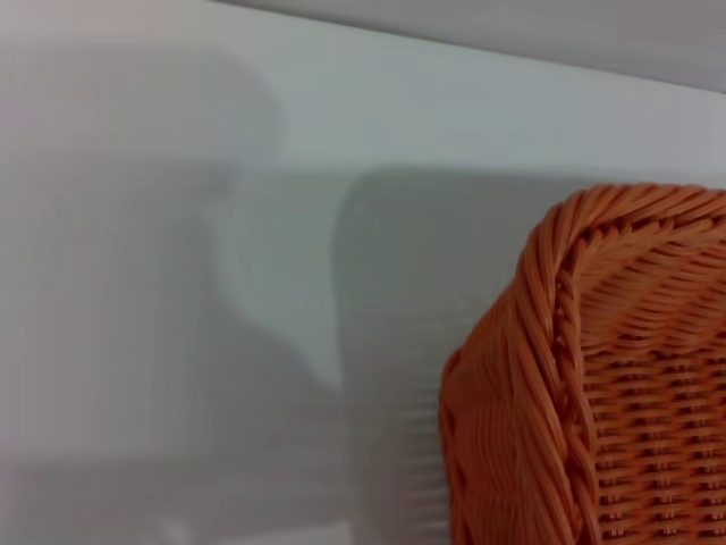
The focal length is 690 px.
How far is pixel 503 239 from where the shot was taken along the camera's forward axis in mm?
280

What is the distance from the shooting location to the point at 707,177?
0.333 meters

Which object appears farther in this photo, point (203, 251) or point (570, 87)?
point (570, 87)

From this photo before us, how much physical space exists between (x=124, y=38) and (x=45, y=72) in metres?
0.029

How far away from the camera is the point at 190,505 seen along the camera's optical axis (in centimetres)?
21.3

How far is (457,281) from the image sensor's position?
10.53 inches

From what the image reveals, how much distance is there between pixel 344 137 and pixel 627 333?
13.3 centimetres

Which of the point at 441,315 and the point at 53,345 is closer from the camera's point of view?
the point at 53,345

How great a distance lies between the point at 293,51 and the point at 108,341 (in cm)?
12.7

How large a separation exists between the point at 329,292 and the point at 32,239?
0.097 m

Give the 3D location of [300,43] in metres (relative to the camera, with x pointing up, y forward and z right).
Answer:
(0.089, 0.265, -0.021)

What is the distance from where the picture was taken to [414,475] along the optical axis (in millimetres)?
243

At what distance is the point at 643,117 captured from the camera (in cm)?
32.5

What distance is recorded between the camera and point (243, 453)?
223 mm

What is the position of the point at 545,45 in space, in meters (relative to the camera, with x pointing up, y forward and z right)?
(0.099, 0.300, 0.081)

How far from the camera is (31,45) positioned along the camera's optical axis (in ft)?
0.745
